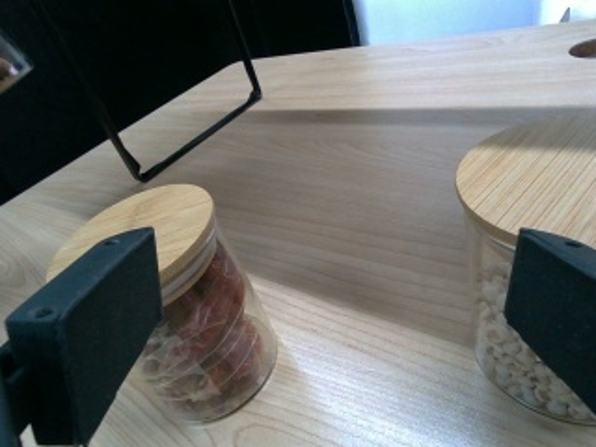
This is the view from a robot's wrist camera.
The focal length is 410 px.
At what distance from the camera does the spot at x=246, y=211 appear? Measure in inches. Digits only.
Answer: 12.1
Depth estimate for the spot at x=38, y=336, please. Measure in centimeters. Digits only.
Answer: 6.1
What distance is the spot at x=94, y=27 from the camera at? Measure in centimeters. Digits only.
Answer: 119.2
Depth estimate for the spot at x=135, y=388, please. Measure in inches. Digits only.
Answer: 8.0
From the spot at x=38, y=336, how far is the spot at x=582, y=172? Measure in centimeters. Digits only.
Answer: 13.4
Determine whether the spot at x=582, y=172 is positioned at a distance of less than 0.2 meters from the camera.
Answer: Yes.
